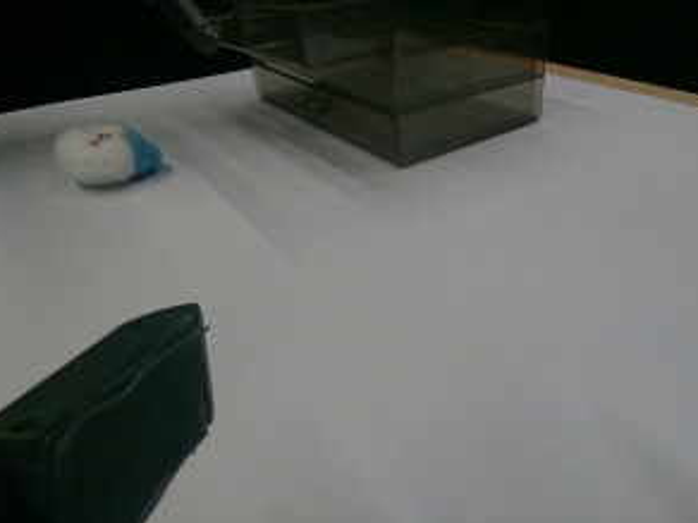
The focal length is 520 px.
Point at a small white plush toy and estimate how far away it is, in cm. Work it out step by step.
Pixel: (106, 156)
Opposite edges: (108, 125), (108, 185)
Size in the image = 185 - 125 = 60 px
Physical size ≈ 4.0 cm
Depth = focal length × physical size / size in the image = 520 × 4.0 / 60 = 34.7 cm
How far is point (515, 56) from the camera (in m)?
0.354
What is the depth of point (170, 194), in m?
0.328
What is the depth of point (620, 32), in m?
1.630
